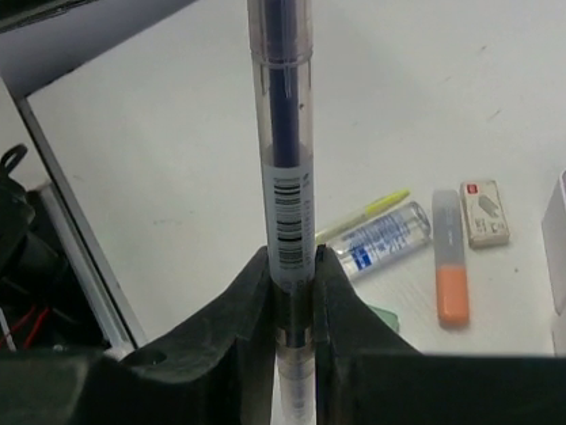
Looking at the picture, what's the actual width of the eraser near (487, 228)? -> 0.03 m.
Longest side of the eraser near (487, 228) — how long? -> 0.06 m.
The yellow pen near (384, 202) or the barcode label near (288, 192), which one's closer? -> The barcode label.
In this picture, how far from the camera is the orange highlighter near (451, 280)? -> 0.42 m.
